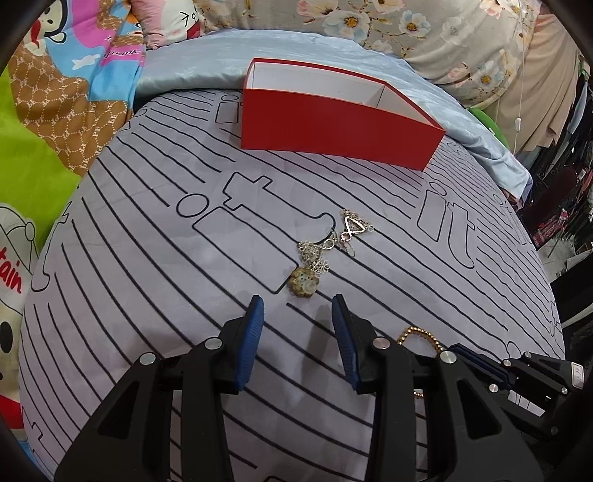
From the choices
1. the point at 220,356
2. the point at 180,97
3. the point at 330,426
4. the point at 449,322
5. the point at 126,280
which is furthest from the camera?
the point at 180,97

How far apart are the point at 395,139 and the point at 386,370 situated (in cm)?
23.0

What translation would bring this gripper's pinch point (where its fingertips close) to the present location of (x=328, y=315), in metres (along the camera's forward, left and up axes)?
(0.003, -0.020, -0.011)

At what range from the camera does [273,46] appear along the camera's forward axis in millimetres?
489

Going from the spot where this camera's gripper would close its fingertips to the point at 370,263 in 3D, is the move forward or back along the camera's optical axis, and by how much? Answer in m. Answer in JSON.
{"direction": "forward", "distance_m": 0.030}

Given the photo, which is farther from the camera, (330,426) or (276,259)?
(276,259)

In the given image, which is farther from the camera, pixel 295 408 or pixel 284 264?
pixel 284 264

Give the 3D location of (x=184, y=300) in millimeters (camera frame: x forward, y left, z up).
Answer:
(121, 67, -35)

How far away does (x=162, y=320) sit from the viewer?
111 mm

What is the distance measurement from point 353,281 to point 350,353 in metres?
0.08

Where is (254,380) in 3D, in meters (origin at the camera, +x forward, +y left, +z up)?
(0.105, 0.022, -0.075)

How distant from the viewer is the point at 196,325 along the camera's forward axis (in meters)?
0.11

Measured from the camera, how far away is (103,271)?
0.375ft

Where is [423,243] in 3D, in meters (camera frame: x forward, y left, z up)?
(0.182, -0.113, -0.002)

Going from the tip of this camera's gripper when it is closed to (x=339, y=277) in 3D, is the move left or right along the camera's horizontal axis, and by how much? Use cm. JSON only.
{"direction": "right", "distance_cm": 2.9}

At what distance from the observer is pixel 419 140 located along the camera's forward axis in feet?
0.71

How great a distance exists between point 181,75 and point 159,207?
27.9 centimetres

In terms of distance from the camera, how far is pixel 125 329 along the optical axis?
10.0 centimetres

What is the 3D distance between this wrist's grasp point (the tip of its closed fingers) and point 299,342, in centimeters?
2.5

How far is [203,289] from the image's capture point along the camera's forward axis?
127mm

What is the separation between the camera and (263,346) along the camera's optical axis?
4.58 inches

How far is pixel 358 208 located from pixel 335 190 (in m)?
0.03

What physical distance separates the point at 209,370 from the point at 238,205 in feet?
0.42

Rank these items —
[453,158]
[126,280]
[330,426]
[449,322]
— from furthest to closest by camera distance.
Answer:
[453,158]
[449,322]
[126,280]
[330,426]

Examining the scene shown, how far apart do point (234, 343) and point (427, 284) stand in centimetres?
15.1

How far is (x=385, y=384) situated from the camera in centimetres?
5.6

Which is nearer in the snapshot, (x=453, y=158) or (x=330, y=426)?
(x=330, y=426)
